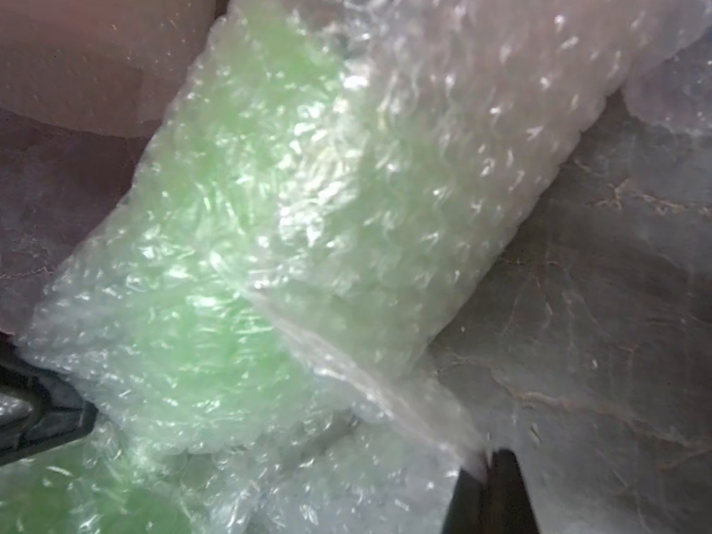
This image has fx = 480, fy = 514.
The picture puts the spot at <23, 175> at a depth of 36 cm.
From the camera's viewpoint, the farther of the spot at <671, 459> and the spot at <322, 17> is the spot at <671, 459>.
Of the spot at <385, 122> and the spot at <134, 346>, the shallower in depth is the spot at <385, 122>.
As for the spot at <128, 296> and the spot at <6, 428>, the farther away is the spot at <6, 428>.
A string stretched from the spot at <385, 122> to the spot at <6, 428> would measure 14 cm.
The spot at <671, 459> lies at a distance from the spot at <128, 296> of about 15 cm.
